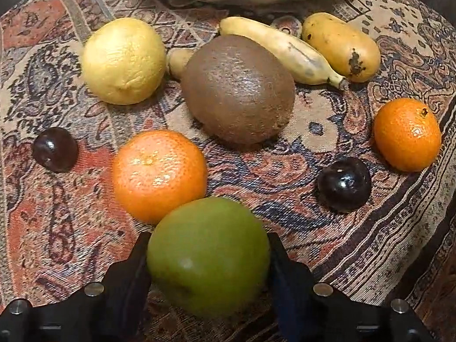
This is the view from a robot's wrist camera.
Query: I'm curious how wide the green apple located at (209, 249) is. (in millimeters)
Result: Close to 46 millimeters.
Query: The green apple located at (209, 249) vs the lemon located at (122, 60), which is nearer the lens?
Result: The green apple is nearer.
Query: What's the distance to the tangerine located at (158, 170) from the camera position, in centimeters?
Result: Around 11.3 centimeters.
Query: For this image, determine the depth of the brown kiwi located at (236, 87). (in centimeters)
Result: 12.2 centimeters from the camera.
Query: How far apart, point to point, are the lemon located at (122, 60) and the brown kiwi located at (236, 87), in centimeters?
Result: My estimate is 6.5 centimeters.
